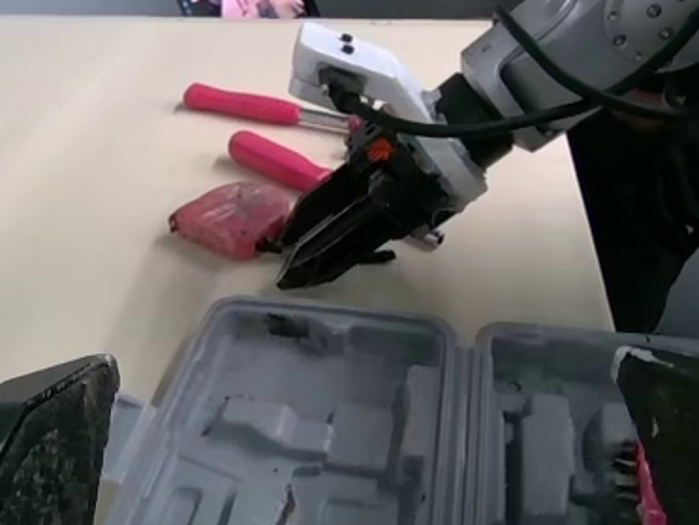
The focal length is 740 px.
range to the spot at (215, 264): 40 cm
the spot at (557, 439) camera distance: 29 cm
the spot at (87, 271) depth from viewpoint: 40 cm
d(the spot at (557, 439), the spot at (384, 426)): 7 cm
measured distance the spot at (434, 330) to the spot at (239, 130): 23 cm
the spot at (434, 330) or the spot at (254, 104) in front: the spot at (434, 330)
